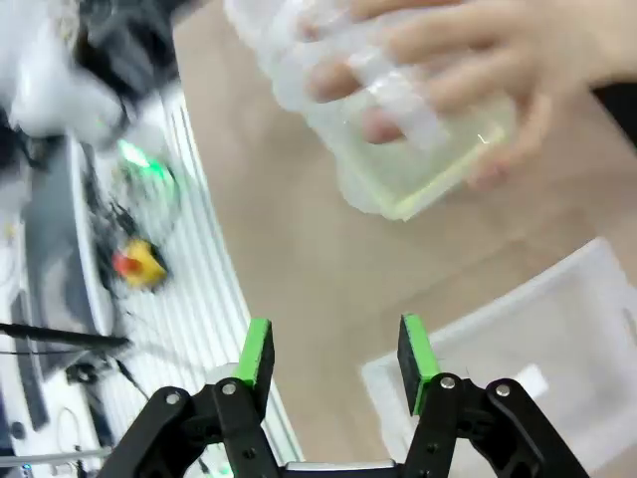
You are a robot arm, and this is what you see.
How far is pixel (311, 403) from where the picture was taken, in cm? 41.4 cm or so.
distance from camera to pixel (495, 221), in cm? It's roughly 40.0 cm from the lens.
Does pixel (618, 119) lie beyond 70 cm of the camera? No.
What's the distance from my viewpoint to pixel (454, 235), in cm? Depth: 41.2 cm.
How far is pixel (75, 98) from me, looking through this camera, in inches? 20.9 in or so.
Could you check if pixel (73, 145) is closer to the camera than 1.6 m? Yes.
